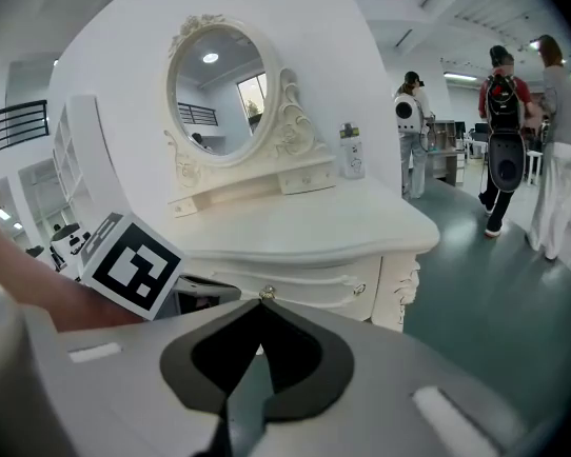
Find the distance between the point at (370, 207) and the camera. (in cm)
roughly 30.5 centimeters
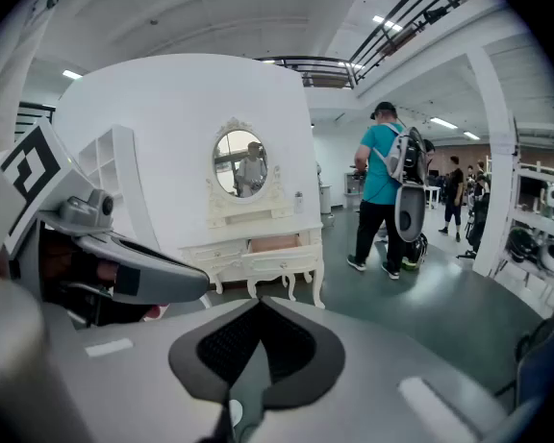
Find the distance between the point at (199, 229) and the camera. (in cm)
roughly 114.4 centimeters
